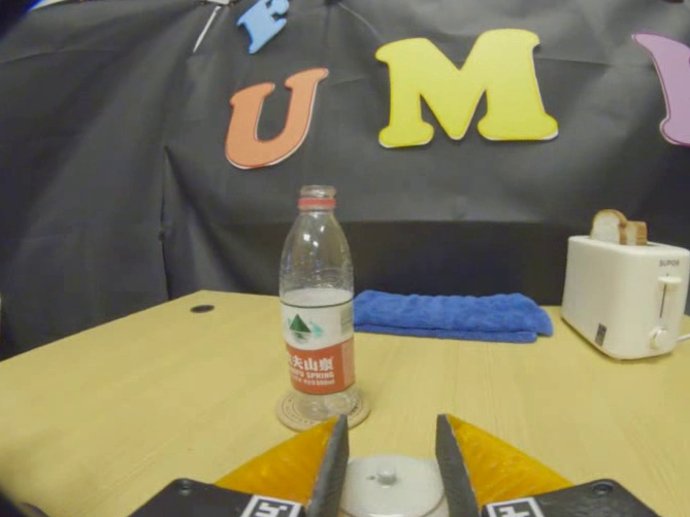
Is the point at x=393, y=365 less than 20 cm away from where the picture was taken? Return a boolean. False
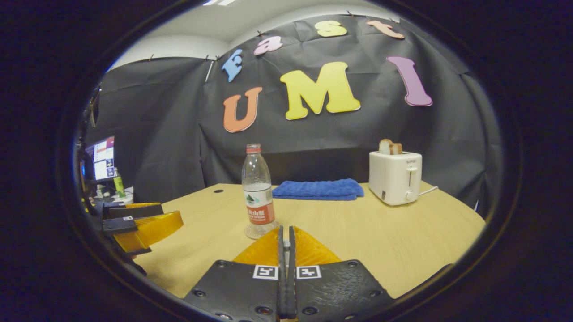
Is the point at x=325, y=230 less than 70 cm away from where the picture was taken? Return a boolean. True
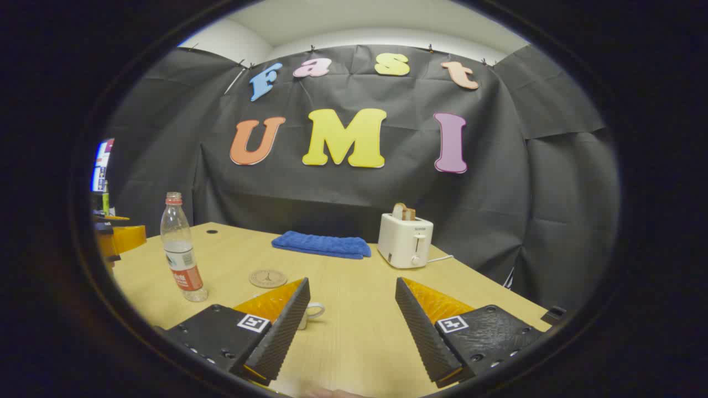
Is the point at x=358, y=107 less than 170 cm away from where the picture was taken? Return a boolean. True
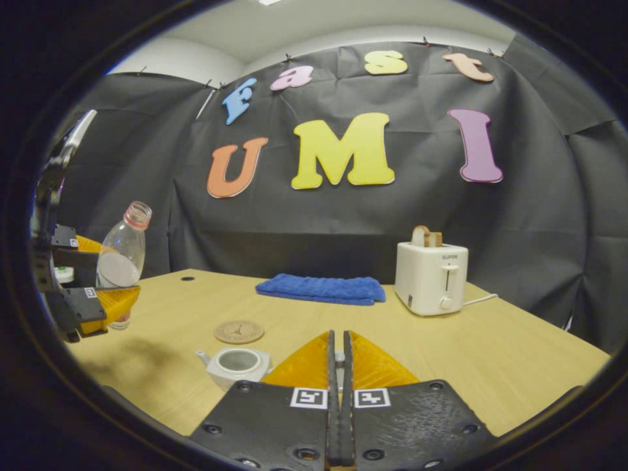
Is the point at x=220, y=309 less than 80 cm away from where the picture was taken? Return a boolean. True
